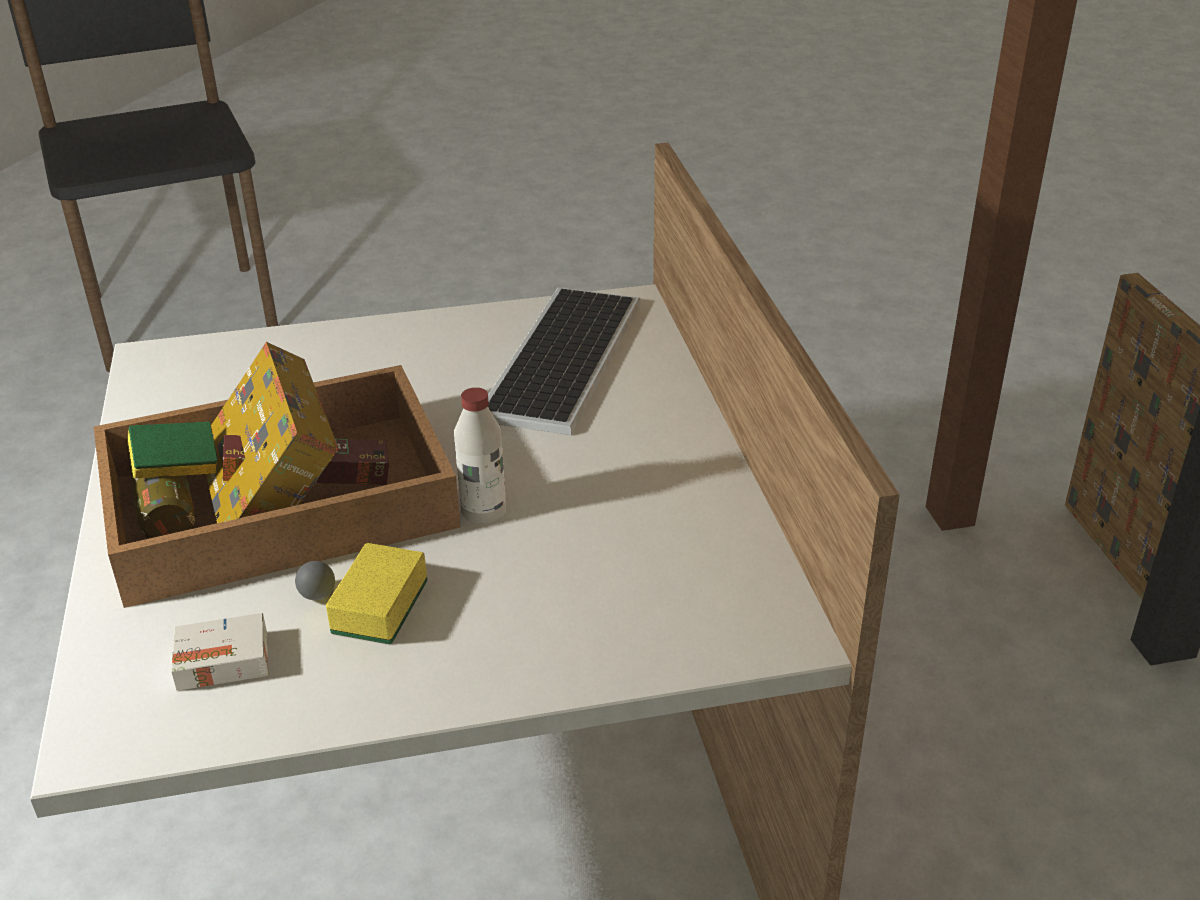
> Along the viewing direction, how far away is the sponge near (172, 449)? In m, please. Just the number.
1.51
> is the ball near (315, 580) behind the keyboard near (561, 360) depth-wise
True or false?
false
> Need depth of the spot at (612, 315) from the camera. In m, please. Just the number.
1.90
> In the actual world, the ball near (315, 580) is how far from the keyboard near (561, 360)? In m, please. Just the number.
0.54
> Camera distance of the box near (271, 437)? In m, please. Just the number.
1.46
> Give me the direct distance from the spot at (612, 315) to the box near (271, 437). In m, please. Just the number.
0.62
